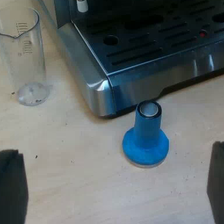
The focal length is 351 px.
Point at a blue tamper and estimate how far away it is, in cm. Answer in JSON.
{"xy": [146, 137], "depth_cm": 35.4}
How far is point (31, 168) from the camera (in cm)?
37.9
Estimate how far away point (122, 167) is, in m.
0.378
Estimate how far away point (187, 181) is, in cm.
36.5
